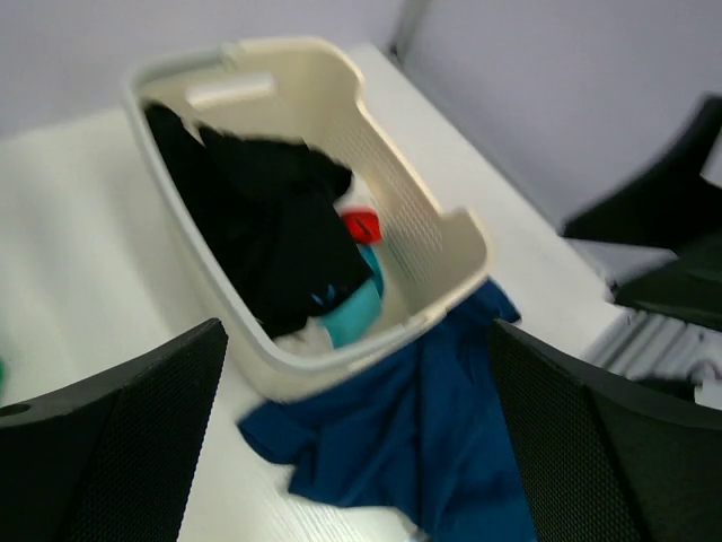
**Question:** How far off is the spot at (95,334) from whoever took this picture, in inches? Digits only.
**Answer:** 19.2

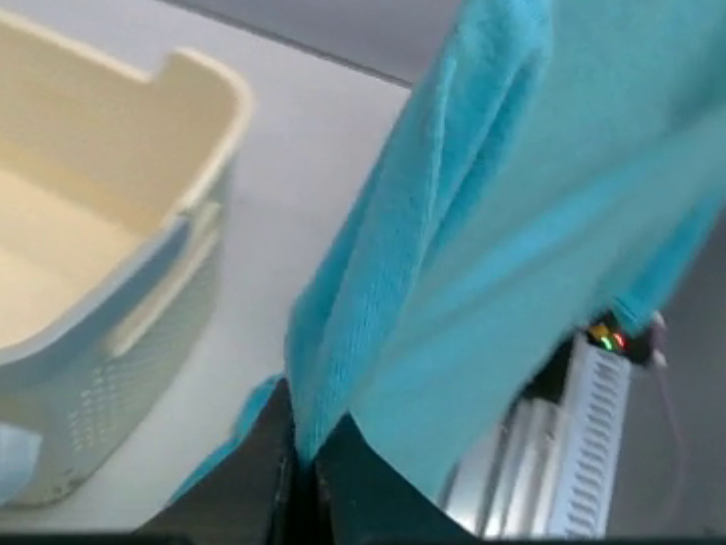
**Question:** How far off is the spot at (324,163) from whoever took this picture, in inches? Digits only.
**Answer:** 29.4

